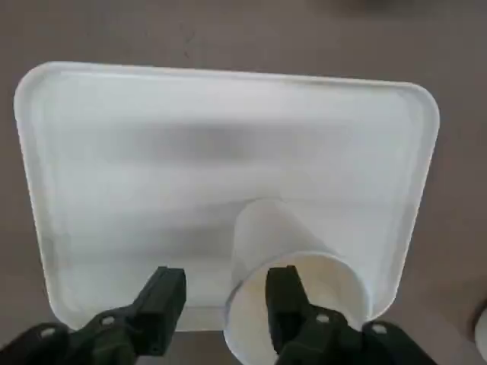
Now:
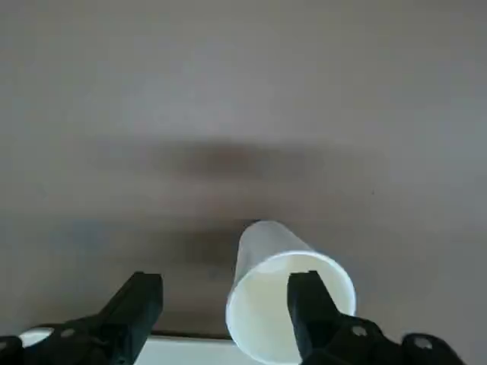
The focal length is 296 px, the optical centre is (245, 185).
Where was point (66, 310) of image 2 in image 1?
[96, 39]
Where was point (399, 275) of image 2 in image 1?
out of view
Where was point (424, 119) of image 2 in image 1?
out of view
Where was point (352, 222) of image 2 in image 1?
out of view
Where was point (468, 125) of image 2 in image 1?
out of view
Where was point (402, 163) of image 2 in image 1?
out of view
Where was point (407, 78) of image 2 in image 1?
out of view
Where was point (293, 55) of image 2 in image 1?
out of view
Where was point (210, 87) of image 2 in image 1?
out of view
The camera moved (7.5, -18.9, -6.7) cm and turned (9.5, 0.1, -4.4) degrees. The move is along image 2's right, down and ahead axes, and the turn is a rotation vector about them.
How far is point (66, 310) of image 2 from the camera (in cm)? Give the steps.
In image 1: (96, 39)
Lens distortion: small
Without the rotation = (96, 39) rotated by (-9.5, -0.1, 4.4) degrees = (114, 86)
Parallax in y = 86 − 310 = -224 px
Pixels from centre = 86 − 185 = -99 px
Depth = (focal length × move down − pixels from centre × move ahead) ÷ parallax = (296 × (-18.9) − (-99) × (-6.7)) ÷ (-224) = (-5594.4 − 663.3) ÷ (-224) = -6257.7 ÷ (-224) = 27.9 cm
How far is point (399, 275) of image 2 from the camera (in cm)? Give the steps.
In image 1: out of view, so can't triangulate
Depth by eye ≈ 29.9 cm
